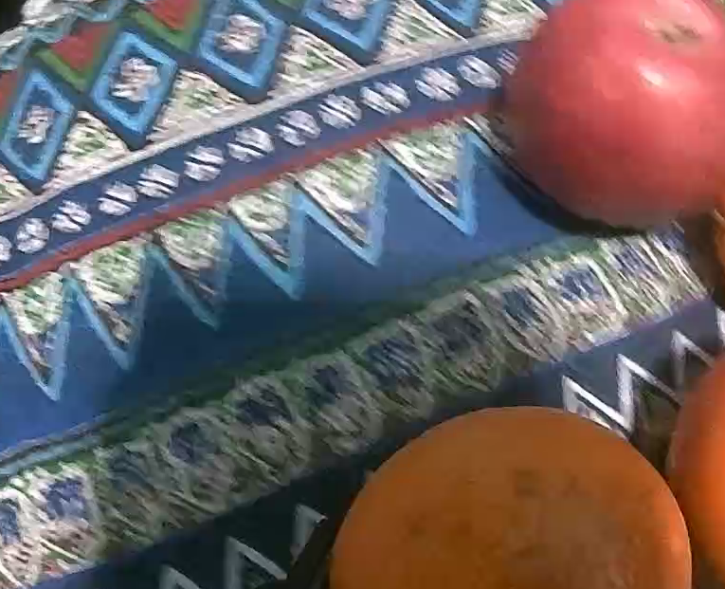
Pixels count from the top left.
Please tell me the depth of pixel <87, 429> as seen from the camera. 13.2 centimetres
Which one is farther, camera-wise: pixel <175, 526> or pixel <575, 545>? pixel <175, 526>
Find the distance between pixel <348, 419> and the camera. 13.5 centimetres
How far is pixel <571, 442> to pixel <87, 429>? 11.4 centimetres
Is it the case that pixel <571, 442> lies farther from the camera than pixel <486, 76>? nope
need distance pixel <175, 526> to pixel <348, 419> 4.9 centimetres
how far is pixel <486, 76> from pixel <575, 545> in real life 14.6 centimetres
